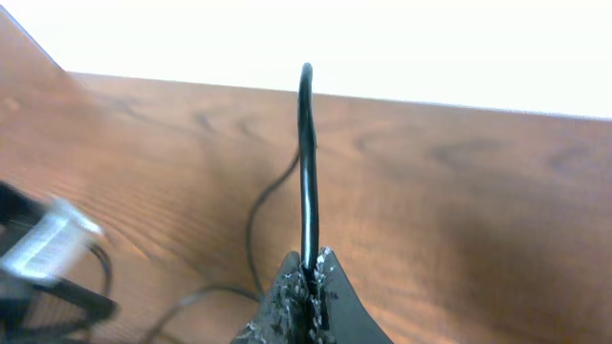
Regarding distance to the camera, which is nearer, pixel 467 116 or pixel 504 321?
pixel 504 321

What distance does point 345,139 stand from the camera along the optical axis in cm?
47.4

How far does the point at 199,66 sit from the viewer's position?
2.015ft

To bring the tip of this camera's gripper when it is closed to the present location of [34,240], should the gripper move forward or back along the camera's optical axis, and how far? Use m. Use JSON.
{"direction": "forward", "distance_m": 0.081}

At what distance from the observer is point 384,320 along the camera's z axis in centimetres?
31.6

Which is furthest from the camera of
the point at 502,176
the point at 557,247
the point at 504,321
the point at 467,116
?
the point at 467,116

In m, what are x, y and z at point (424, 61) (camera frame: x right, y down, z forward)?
(0.169, -0.152, 0.430)

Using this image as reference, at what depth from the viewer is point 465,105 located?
0.46 meters

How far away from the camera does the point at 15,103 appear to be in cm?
77.0

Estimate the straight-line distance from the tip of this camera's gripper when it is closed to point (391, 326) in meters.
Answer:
0.27

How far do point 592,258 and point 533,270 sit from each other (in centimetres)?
5.8

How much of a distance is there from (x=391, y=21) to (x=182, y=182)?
1.262 feet

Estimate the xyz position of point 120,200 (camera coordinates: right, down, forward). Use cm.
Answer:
(-29.3, 4.8, 49.7)

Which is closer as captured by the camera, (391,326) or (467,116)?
(391,326)

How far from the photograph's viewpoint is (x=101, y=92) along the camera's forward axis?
2.355ft

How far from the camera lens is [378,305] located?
1.070 ft

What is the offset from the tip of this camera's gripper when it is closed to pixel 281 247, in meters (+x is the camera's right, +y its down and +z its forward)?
(-0.027, 0.062, 0.295)

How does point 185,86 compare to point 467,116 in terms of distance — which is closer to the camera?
point 467,116

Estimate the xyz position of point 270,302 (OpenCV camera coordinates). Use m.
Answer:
(-0.007, 0.028, 0.066)

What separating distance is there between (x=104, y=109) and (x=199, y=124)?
265 millimetres

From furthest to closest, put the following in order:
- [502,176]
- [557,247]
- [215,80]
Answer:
1. [215,80]
2. [502,176]
3. [557,247]

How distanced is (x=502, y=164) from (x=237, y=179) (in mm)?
364

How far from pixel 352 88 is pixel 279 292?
1.584 ft

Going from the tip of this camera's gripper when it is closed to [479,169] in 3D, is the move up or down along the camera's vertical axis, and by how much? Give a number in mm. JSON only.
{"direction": "up", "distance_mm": 36}

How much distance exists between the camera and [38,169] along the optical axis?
588 mm

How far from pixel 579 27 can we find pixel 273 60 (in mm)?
404

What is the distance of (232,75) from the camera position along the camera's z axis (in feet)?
1.97
